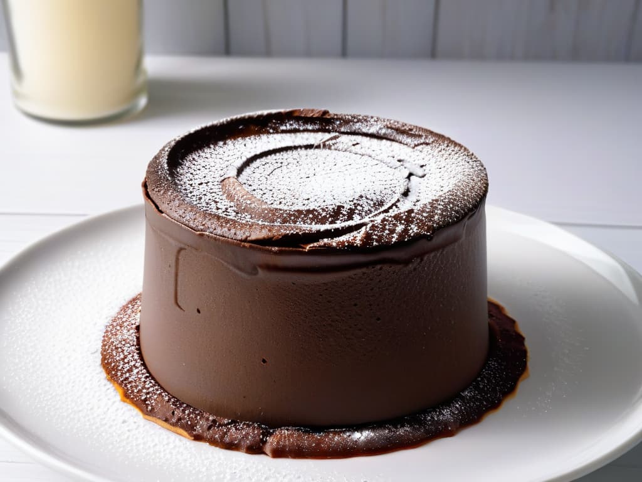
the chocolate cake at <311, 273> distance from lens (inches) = 14
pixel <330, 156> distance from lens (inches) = 16
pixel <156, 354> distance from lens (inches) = 15
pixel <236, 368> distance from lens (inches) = 14
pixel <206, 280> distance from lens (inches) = 14
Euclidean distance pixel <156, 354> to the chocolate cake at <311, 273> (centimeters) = 6
